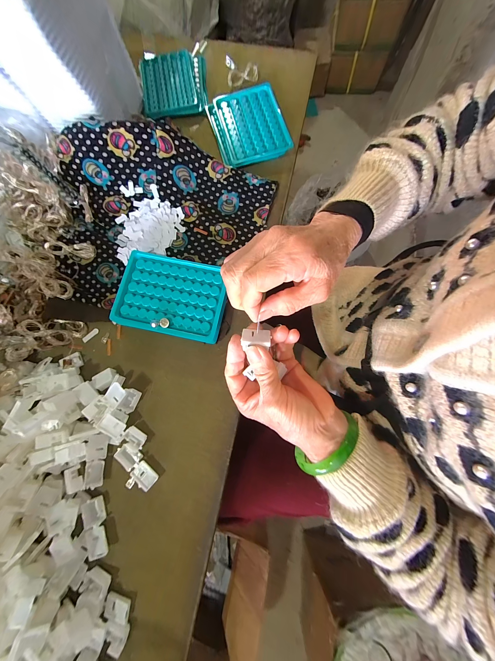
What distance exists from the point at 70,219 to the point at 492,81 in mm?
495

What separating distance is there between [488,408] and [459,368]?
0.083 feet

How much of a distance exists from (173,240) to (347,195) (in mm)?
225

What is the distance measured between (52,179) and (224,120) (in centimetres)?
26.6

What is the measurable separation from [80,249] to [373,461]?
1.404ft

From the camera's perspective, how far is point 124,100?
0.32 metres

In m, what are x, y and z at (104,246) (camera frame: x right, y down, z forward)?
(-0.201, -0.117, 0.314)

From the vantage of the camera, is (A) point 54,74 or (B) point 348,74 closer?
(A) point 54,74

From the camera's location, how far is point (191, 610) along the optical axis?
237 millimetres

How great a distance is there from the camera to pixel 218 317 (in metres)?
0.28

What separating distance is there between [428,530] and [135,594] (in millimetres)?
304

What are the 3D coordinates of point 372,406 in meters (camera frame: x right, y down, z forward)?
(0.155, 0.094, 0.277)

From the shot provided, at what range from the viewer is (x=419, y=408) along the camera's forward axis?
0.20 m

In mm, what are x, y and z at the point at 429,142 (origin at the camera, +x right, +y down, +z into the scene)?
(180, -186, 222)

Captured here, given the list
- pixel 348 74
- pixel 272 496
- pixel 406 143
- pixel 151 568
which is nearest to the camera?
pixel 406 143

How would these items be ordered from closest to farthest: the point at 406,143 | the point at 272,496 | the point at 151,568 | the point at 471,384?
the point at 471,384, the point at 406,143, the point at 151,568, the point at 272,496

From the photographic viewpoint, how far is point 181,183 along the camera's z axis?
12.53 inches

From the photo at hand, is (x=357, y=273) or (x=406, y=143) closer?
(x=406, y=143)

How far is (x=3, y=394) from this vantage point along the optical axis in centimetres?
25.7

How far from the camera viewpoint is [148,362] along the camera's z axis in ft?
0.96

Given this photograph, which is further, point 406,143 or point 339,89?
point 339,89

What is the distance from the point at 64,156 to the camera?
0.970 feet

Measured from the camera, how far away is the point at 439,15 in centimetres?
85.0
